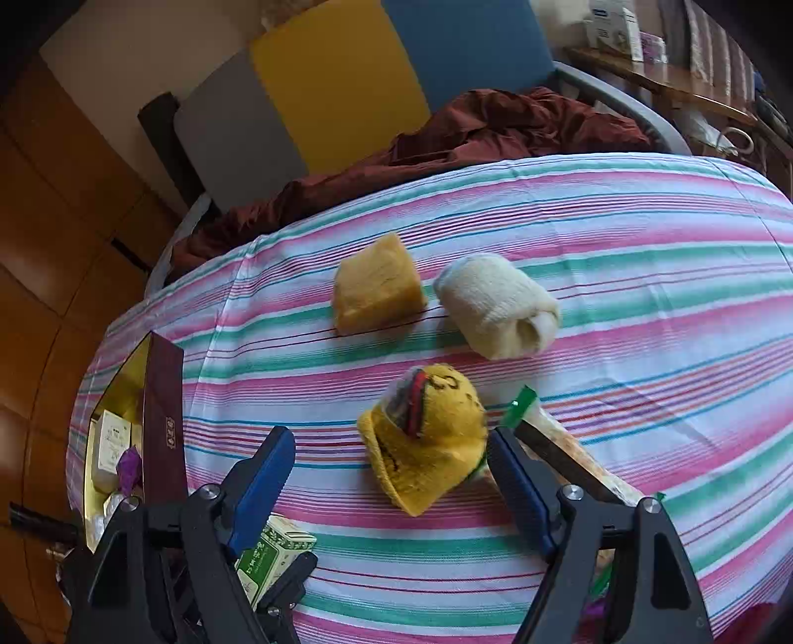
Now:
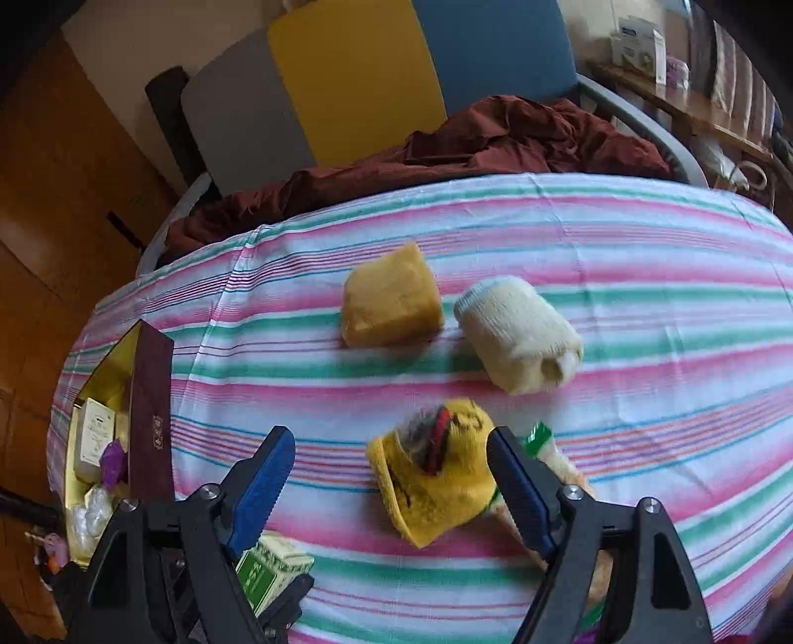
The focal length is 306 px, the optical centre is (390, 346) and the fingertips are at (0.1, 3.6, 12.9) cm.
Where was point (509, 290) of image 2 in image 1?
[482, 263]
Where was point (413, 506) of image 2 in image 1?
[400, 470]
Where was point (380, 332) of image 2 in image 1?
[367, 315]
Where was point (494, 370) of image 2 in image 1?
[474, 340]
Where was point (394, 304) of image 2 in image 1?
[377, 289]
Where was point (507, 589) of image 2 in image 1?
[503, 558]
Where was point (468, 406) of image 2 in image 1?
[444, 369]
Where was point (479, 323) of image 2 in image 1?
[455, 297]
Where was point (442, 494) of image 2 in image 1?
[426, 456]
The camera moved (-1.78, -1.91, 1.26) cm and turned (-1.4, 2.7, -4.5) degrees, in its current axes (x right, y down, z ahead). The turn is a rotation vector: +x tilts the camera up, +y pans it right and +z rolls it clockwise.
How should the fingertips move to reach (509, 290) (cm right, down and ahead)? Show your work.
In image 1: (482, 263)
Lens distortion: small
With the camera's turn undone = (482, 263) rotated by (1.4, -2.7, 4.5) degrees = (473, 263)
Shift in x = 473 - 509 = -36 px
Pixels from centre = 473 - 390 = 83 px
Depth = (focal length × move right - pixels from centre × move ahead) / shift = (306 × (-1.78) - 83 × 1.26) / (-36) = (-544.68 - 104.58) / (-36) = -649.26 / (-36) = 18.0 cm
Right of the camera ≈ 7.5 cm
Down from the camera ≈ -3.6 cm
Offset = (right, down, depth) - fingertips = (7.5, -3.6, 18.0) - (0.1, 3.6, 12.9) = (7.4, -7.2, 5.1) cm
Between the fingers? no
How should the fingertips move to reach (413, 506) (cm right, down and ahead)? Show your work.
In image 1: (400, 470)
Lens distortion: too large to triangulate
Depth by eye ≈ 13.5 cm
Right of the camera ≈ 1.1 cm
Down from the camera ≈ 7.8 cm
Offset = (right, down, depth) - fingertips = (1.1, 7.8, 13.5) - (0.1, 3.6, 12.9) = (1.0, 4.2, 0.6) cm
Between the fingers? no
